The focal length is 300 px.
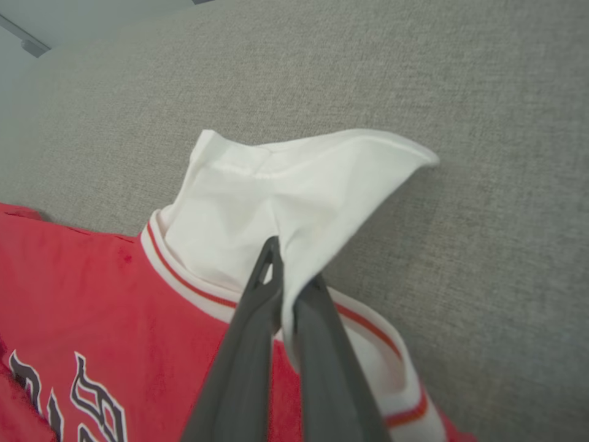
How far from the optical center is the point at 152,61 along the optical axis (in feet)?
0.777

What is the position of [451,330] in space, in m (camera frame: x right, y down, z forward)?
(0.052, 0.036, 0.102)

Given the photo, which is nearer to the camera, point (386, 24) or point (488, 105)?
point (488, 105)

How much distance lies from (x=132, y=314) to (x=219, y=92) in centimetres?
13.7

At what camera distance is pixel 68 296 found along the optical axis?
180 millimetres

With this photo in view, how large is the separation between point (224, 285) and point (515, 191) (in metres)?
0.110

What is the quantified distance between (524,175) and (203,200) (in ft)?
0.408

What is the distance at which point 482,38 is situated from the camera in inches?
5.04

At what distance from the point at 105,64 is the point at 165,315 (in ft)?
0.888

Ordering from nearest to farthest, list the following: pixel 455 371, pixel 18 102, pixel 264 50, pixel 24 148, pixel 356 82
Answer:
pixel 455 371
pixel 356 82
pixel 264 50
pixel 24 148
pixel 18 102

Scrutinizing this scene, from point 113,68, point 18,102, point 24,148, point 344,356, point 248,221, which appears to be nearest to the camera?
point 344,356

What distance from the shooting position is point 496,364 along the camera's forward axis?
96 millimetres

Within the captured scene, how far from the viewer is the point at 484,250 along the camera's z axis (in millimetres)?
105

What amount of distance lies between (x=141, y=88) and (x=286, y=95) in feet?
0.457

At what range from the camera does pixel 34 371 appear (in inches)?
6.92

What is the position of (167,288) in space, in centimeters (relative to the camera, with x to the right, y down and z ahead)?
(-6.1, 3.3, 14.3)

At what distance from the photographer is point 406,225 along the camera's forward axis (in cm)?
11.7

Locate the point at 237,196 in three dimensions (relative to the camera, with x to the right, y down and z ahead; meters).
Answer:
(-0.025, -0.011, 0.134)

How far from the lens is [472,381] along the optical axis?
0.317ft

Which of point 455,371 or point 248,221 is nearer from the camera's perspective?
point 455,371

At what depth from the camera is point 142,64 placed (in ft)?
0.799

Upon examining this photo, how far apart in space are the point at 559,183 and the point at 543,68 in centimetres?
4.7
